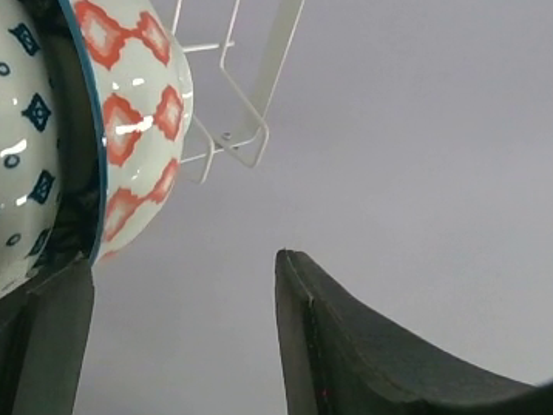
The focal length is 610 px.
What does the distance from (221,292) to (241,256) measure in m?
0.044

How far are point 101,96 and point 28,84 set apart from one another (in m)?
0.017

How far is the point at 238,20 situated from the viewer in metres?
0.503

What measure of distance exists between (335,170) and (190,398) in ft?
0.967

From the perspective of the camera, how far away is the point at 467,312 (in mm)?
589

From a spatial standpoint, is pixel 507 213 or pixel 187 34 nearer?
pixel 187 34

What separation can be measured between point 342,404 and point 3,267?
9.5 cm

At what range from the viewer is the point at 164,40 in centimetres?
16.5

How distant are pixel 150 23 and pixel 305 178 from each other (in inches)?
15.59

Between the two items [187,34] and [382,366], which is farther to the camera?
[187,34]

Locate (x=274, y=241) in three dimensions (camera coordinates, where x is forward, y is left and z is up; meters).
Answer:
(0.574, 0.003, -0.031)

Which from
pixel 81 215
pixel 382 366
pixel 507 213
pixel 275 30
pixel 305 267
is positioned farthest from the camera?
pixel 507 213

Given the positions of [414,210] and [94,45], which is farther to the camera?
[414,210]

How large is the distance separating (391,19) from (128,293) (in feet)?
1.170

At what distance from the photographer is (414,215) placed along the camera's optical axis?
557mm

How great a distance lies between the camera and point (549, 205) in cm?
54.5

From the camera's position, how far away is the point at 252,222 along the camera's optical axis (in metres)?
0.567

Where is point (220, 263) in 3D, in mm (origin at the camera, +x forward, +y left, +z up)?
(584, 55, -53)

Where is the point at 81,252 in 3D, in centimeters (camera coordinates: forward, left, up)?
(15.7, 5.2, -1.2)

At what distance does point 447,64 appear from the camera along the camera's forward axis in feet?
1.666

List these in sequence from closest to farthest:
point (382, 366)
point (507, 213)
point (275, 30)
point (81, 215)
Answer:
point (382, 366)
point (81, 215)
point (275, 30)
point (507, 213)

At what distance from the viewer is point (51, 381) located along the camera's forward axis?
108mm

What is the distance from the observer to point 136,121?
0.149 meters
